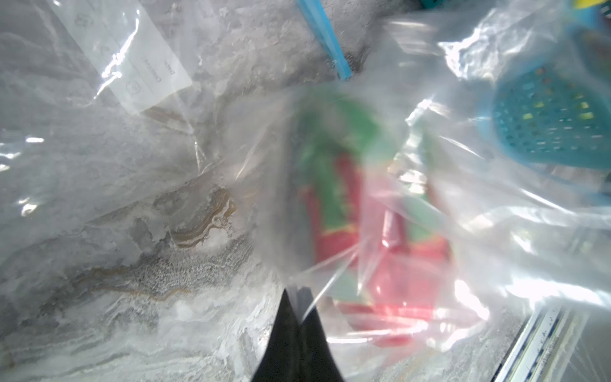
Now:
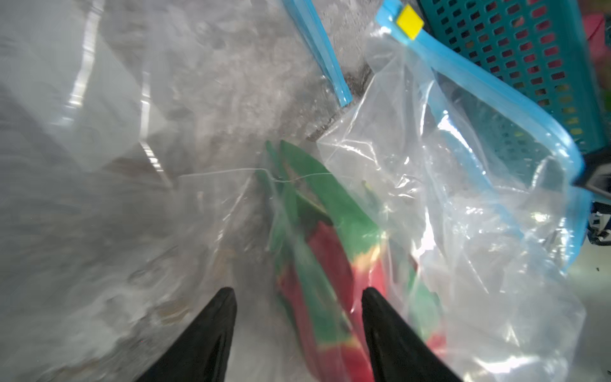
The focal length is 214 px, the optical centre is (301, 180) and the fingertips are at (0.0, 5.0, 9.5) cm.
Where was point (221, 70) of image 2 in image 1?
[237, 45]
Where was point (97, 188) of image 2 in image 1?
[137, 128]
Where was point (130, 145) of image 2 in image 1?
[164, 97]
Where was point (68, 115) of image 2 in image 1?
[119, 70]
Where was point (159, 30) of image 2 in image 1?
[190, 12]
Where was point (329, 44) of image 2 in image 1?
[330, 28]
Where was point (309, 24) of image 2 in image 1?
[313, 11]
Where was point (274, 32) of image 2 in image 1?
[282, 17]
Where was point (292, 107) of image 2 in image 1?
[296, 77]
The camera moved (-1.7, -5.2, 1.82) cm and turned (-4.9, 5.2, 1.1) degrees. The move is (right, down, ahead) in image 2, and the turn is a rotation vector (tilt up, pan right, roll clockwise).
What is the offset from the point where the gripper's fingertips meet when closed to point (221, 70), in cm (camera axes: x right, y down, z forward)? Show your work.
Match in image 1: (237, 45)
Lens distortion: small, but non-square pixels can throw off triangulation
Estimated depth ~ 15.4 cm
Right of the camera ~ -5.7 cm
Down from the camera ~ -7.4 cm
Offset = (right, down, depth) - fingertips = (-5.7, -7.4, 15.4) - (0.0, 5.0, 9.5) = (-5.7, -12.4, 5.9) cm
Between the fingers? no
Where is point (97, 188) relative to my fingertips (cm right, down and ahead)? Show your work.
Match in image 1: (137, 128)
Lens distortion: small
Without the rotation = (137, 128) rotated by (4.9, -5.2, -1.1) degrees = (98, 107)
Shift in y = 107 - 188 = -81 px
Pixels from centre = 107 - 180 = -73 px
Depth = (focal length * move down - pixels from centre * move ahead) / shift = (214 * (-5.2) - (-73) * 1.82) / (-81) = (-1112.8 - (-132.86)) / (-81) = -979.94 / (-81) = 12.1 cm
Right of the camera = (x - centre x) * depth / focal length = (97 - 301) * 12.1 / 214 = -11.5 cm
Down from the camera = (y - centre y) * depth / focal length = (188 - 180) * 12.1 / 214 = 0.5 cm
Offset = (right, down, depth) - fingertips = (-11.5, 0.5, 12.1) - (0.0, 5.0, 9.5) = (-11.5, -4.5, 2.6) cm
Between the fingers? no
